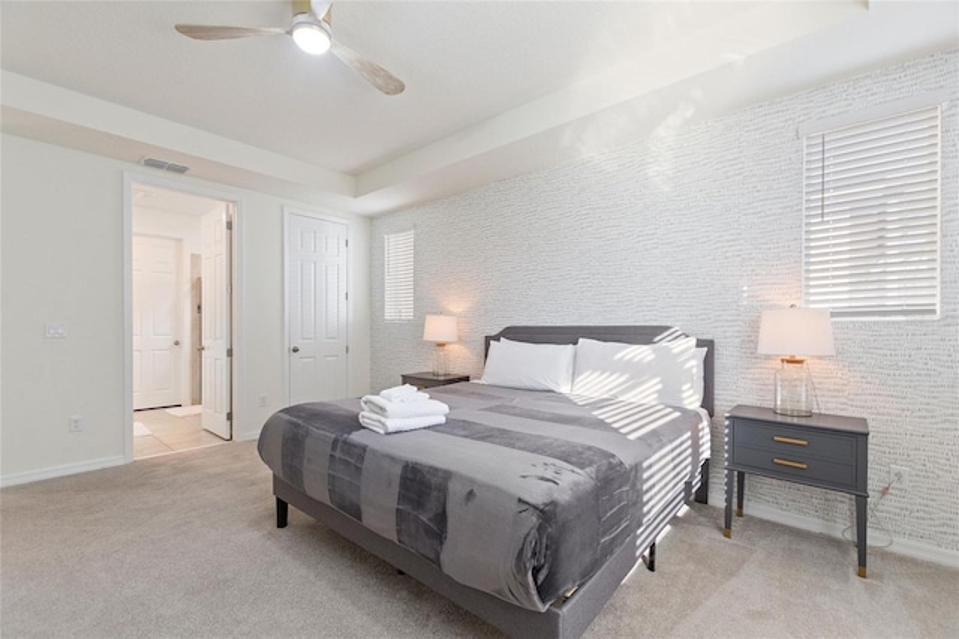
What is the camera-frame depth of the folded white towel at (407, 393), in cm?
216.6
